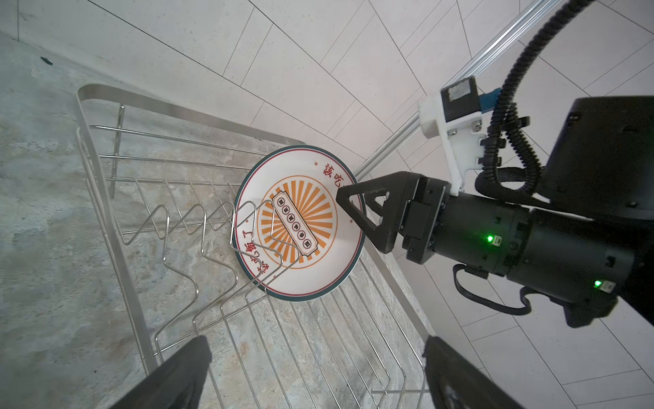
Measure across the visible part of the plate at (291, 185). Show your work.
True span ≈ 17.8 cm
Opposite edges: (285, 147), (308, 299)
Apparent span = sqrt((308 - 285)^2 + (299 - 147)^2) = 154 px
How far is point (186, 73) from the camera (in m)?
0.403
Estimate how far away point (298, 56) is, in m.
0.457
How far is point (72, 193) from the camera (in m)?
0.230
